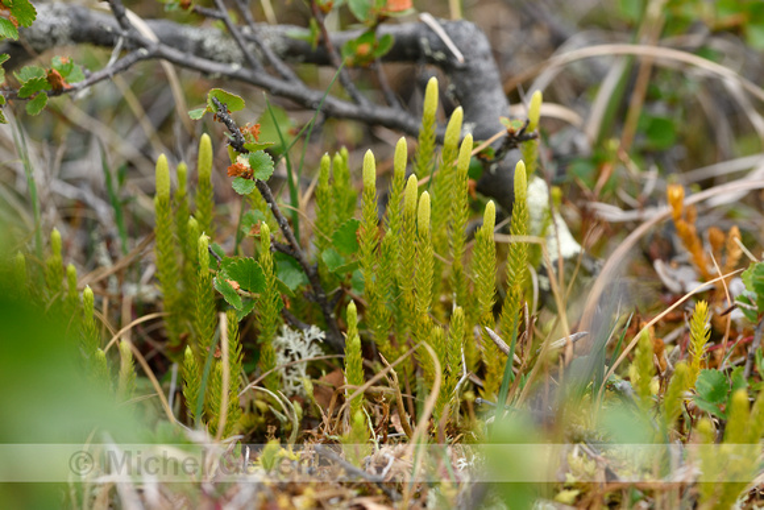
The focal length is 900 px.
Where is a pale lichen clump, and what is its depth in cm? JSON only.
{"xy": [545, 226], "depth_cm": 36.9}
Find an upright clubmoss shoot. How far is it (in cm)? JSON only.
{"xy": [517, 266], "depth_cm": 30.8}
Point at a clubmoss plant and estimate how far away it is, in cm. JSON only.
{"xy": [445, 194], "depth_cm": 32.8}
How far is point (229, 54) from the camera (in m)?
0.430
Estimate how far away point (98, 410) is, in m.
0.250
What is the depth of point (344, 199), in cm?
33.8
